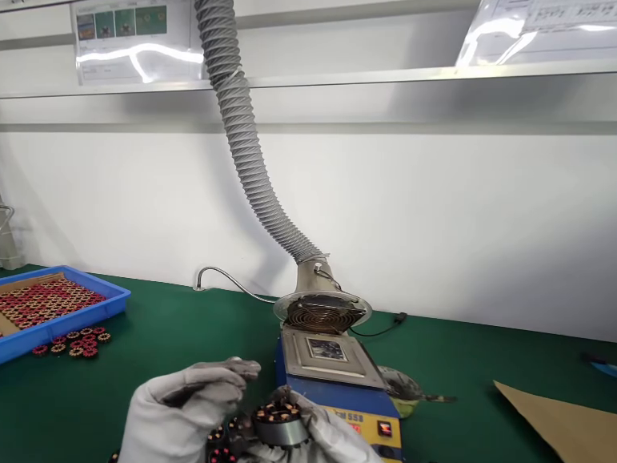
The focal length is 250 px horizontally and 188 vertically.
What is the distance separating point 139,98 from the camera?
609 millimetres

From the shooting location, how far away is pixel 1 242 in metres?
0.618

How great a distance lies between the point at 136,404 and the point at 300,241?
563mm

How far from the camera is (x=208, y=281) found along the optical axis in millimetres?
816

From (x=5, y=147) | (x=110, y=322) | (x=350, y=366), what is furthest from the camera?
(x=5, y=147)

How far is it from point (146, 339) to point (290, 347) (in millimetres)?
329

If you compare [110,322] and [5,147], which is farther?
[5,147]

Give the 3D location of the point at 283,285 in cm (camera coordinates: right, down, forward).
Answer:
(-8.0, 23.7, 85.9)

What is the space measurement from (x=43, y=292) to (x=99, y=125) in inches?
27.16

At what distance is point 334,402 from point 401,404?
0.492ft

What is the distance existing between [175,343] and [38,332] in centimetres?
28.8

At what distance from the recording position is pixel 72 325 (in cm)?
40.5

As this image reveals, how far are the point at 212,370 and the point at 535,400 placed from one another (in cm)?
68.1

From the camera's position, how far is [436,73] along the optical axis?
1.995ft

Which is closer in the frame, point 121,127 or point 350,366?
point 350,366

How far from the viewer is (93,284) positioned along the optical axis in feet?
1.958

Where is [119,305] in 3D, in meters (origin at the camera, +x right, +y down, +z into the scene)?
(-0.471, 0.256, 0.524)

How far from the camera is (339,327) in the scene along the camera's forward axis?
53.9 cm

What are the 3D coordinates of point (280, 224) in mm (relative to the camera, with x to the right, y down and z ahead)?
(-68, -23, 648)

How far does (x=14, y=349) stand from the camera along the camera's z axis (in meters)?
0.294

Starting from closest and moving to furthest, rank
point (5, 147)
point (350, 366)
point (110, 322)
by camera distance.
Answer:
1. point (350, 366)
2. point (110, 322)
3. point (5, 147)

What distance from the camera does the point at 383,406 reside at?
37.9cm
